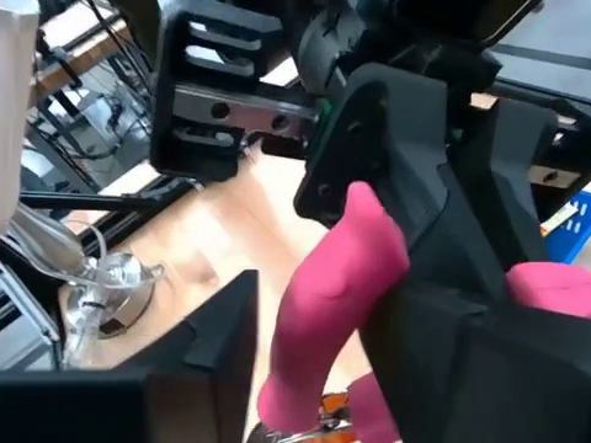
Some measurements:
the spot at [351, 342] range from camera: 438 millimeters.
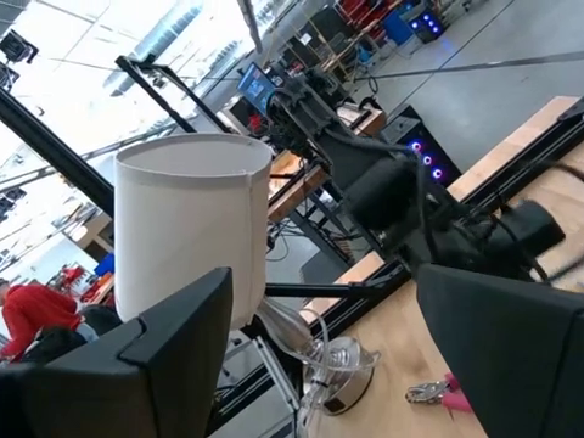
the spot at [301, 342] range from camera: 635 millimeters.
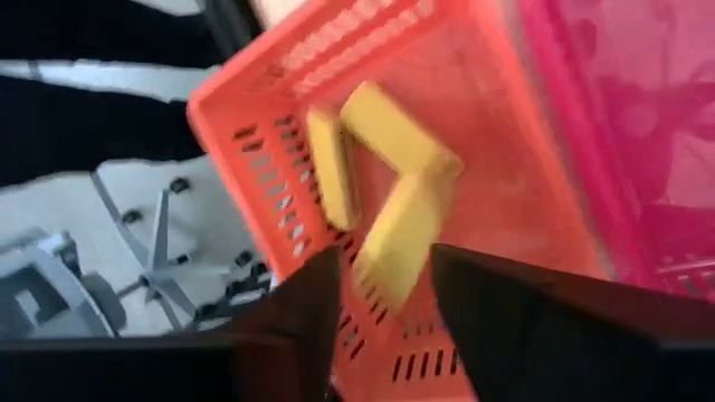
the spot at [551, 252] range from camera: 159 millimeters.
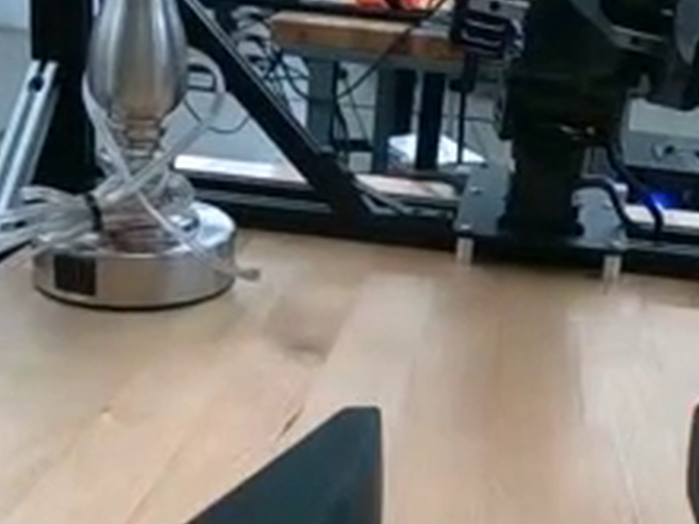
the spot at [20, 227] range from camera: 625 millimeters.
